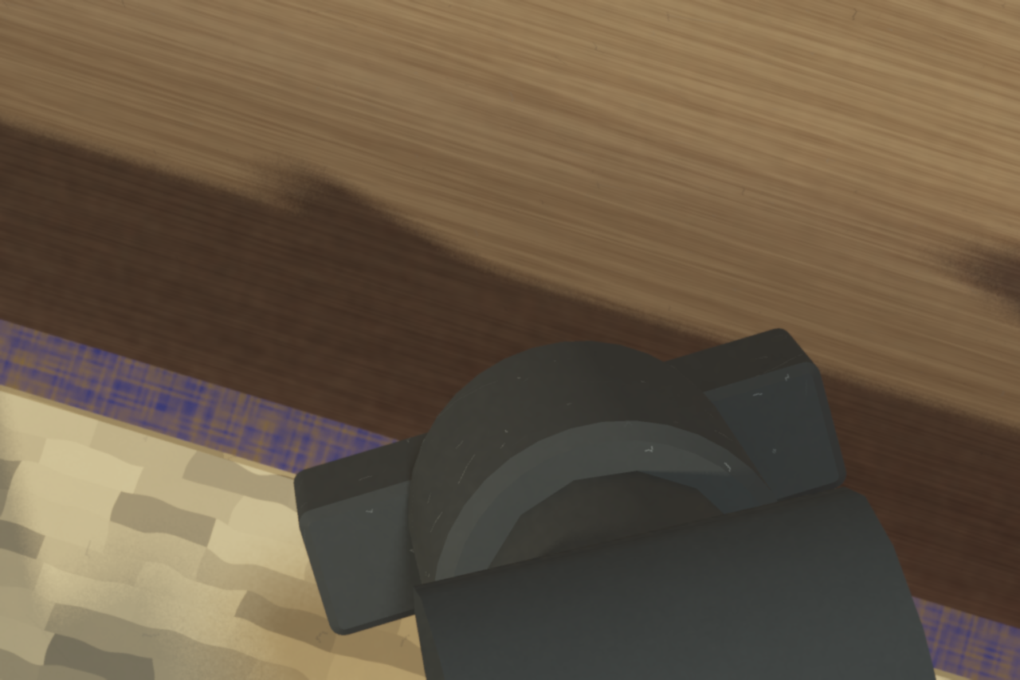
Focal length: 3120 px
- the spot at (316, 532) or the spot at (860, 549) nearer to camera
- the spot at (860, 549)
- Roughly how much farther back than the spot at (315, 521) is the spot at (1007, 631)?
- about 39.7 inches
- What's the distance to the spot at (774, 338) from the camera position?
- about 26.7 inches
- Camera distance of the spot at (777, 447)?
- about 25.8 inches
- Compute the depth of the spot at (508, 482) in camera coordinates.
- about 22.8 inches
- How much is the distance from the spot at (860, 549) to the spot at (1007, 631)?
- about 46.7 inches
